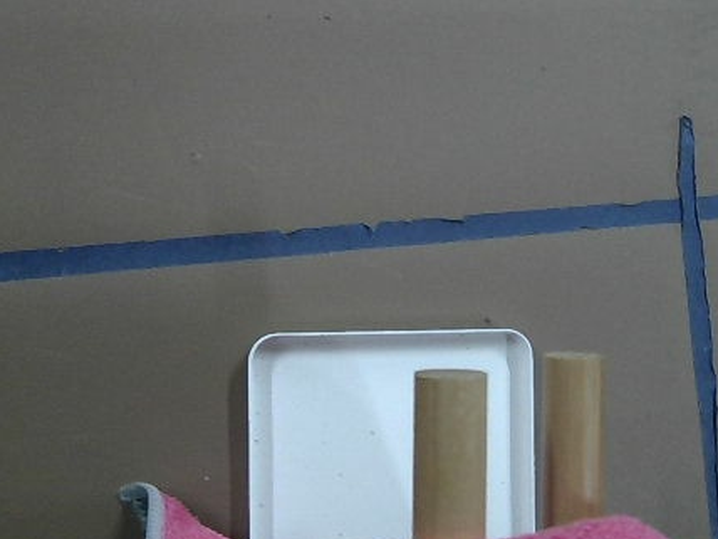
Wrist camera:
- checking depth order, the surface at (415, 173) or the surface at (428, 506) nearer the camera?
A. the surface at (428, 506)
B. the surface at (415, 173)
- A.
- what is distance of the surface at (195, 434) to the camera
A. 0.280m
B. 0.510m
- A.
- Based on this photo, what's the distance between the surface at (428, 506) and the surface at (415, 173)?
A. 0.024m
B. 0.045m
C. 0.085m
D. 0.161m
- D.
